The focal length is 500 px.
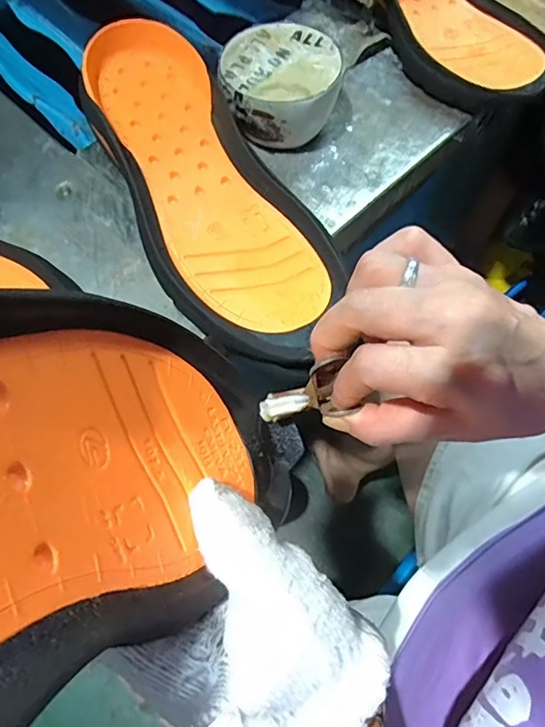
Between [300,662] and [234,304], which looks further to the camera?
[234,304]

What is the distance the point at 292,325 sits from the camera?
0.337m

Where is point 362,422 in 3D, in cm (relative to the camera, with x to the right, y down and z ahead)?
(4.2, 2.7, 22.8)

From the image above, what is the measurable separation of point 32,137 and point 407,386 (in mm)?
470

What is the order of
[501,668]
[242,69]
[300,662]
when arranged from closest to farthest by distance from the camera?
[300,662] < [501,668] < [242,69]

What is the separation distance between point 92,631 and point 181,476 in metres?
0.081

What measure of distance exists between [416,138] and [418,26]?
0.129 metres

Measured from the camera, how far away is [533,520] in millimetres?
382

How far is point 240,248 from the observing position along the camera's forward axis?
1.185 ft

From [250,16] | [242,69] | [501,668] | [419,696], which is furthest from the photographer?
[250,16]

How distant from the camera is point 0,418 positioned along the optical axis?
126 mm

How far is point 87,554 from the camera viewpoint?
0.138 m

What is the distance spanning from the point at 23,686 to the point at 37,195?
453mm

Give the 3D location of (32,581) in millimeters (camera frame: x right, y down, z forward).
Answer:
(-57, 51, 117)

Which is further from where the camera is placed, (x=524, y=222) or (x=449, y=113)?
(x=524, y=222)

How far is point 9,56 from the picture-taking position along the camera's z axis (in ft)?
2.106

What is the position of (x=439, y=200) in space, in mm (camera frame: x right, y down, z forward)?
(363, -354, 1076)

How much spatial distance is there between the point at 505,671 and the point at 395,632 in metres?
0.150

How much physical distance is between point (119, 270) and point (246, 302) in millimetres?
136

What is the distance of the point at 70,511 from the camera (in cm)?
14.0

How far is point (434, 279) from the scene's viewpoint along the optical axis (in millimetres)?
210

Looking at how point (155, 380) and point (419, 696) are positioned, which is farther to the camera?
point (419, 696)

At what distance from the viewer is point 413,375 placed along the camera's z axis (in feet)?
0.643
